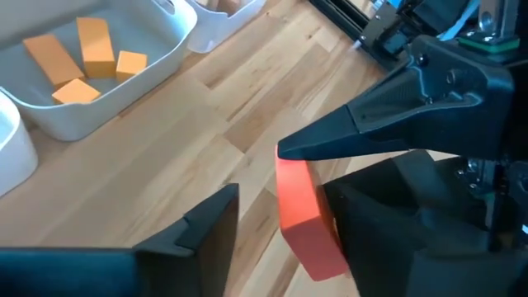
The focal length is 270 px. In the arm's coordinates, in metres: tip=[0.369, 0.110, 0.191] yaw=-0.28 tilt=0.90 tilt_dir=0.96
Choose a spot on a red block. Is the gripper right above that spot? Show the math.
Red block: at (307, 216)
Spot straight below the gripper: (290, 197)
Error right in the picture ≈ -0.003 m
Error up in the picture ≈ -0.012 m
Picture right, in the arm's axes = (cos(yaw), sin(yaw)) = (cos(-0.28), sin(-0.28)) = (0.961, -0.276)
Picture up, in the arm's axes = (-sin(yaw), cos(yaw)) = (0.276, 0.961)
Move = error right × picture right + error up × picture up = -0.003 × (0.961, -0.276) + (-0.012) × (0.276, 0.961) = (-0.006, -0.011) m
Goal = tip + move = (0.369, 0.110) + (-0.006, -0.011) = (0.363, 0.099) m
Distance to move = √((-0.006)² + (-0.011)²) = 0.013 m
Lined up (within 0.02 m)? 0.013 < 0.02, so yes
